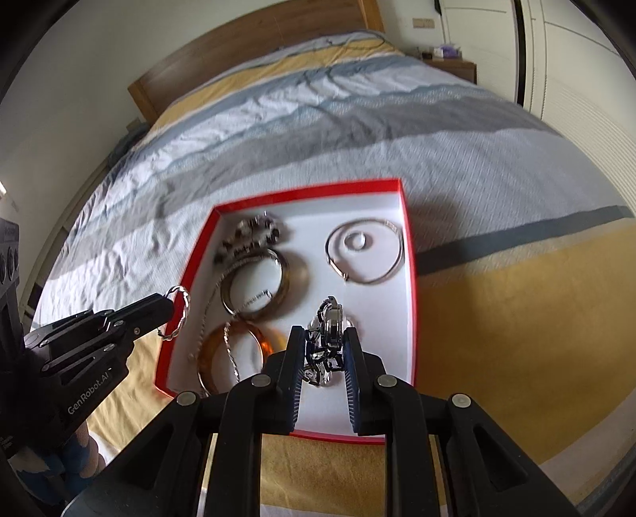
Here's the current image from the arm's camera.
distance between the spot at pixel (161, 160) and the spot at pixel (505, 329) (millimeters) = 906
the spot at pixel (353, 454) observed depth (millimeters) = 128
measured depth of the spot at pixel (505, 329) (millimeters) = 141
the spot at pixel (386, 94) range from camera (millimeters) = 422
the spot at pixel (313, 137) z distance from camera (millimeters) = 351
